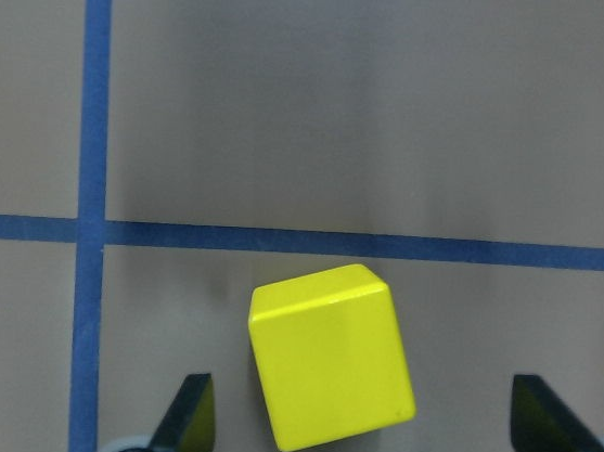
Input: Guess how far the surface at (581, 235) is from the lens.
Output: I'd say 21.5cm.
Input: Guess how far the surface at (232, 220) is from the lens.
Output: I'd say 20.6cm.
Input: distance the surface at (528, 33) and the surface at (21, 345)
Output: Straight line: 24.5cm.
